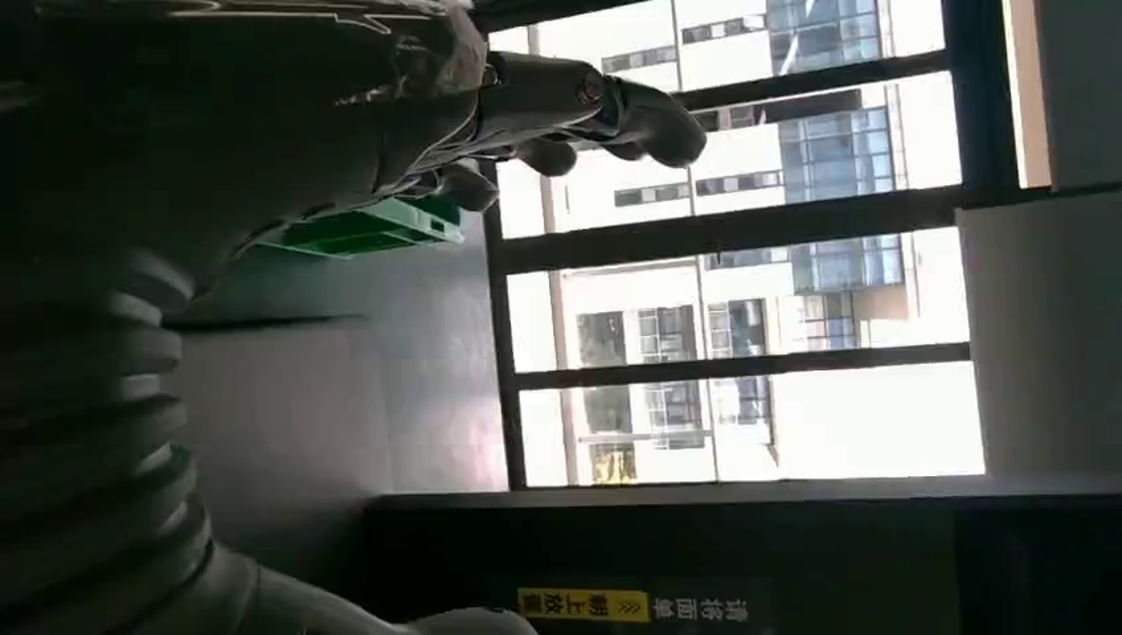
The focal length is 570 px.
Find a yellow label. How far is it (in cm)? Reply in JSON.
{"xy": [582, 606], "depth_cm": 39.4}
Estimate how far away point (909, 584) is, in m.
0.345
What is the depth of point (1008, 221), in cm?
180.8
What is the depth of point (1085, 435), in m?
1.711
